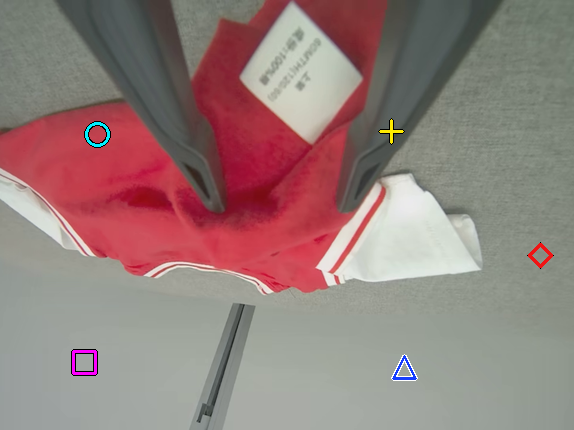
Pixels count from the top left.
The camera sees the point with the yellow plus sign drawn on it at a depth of 73 millimeters.
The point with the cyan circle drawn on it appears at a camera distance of 179 millimeters.
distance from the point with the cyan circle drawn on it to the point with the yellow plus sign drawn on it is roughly 182 millimeters
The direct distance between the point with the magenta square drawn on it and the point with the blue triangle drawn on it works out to 709 millimeters.
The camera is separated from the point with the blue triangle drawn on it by 575 millimeters.
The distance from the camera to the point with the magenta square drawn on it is 640 millimeters.
